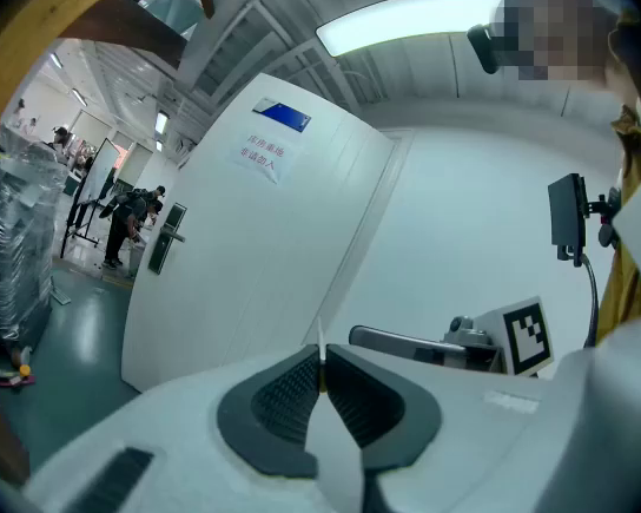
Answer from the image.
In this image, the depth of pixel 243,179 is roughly 72.6 cm.
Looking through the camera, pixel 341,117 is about 81.8 cm away.
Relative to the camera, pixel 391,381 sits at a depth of 6.1 cm.
